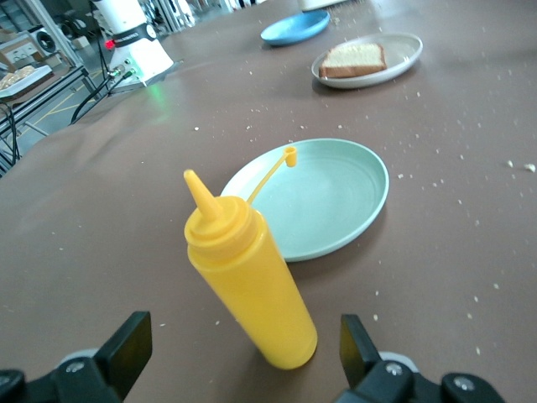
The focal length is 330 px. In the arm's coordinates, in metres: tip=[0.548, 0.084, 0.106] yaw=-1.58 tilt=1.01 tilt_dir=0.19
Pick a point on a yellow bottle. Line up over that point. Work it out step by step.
Yellow bottle: pixel (233, 251)
Going straight down, the gripper lands at: (302, 397)
Error right in the picture ≈ 0.001 m
Error up in the picture ≈ 0.023 m
Picture right, in the arm's axes = (cos(yaw), sin(yaw)) = (cos(-1.58), sin(-1.58)) = (-0.009, -1.000)
Picture up, in the arm's axes = (-sin(yaw), cos(yaw)) = (1.000, -0.009)
Move = error right × picture right + error up × picture up = 0.001 × (-0.009, -1.000) + 0.023 × (1.000, -0.009) = (0.023, -0.001) m
Goal = tip + move = (0.548, 0.084) + (0.023, -0.001) = (0.571, 0.083) m
Length of the move = √(0.023² + (-0.001)²) = 0.023 m
Lined up already (within 0.02 m)? 0.023 ≥ 0.02, so no
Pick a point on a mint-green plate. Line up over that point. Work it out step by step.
Mint-green plate: pixel (317, 203)
Going straight down, the gripper lands at: (302, 397)
Error right in the picture ≈ 0.037 m
Error up in the picture ≈ 0.199 m
Picture right, in the arm's axes = (cos(yaw), sin(yaw)) = (cos(-1.58), sin(-1.58)) = (-0.009, -1.000)
Picture up, in the arm's axes = (-sin(yaw), cos(yaw)) = (1.000, -0.009)
Move = error right × picture right + error up × picture up = 0.037 × (-0.009, -1.000) + 0.199 × (1.000, -0.009) = (0.199, -0.039) m
Goal = tip + move = (0.548, 0.084) + (0.199, -0.039) = (0.747, 0.045) m
Length of the move = √(0.199² + (-0.039)²) = 0.203 m
Lined up already (within 0.02 m)? 0.203 ≥ 0.02, so no
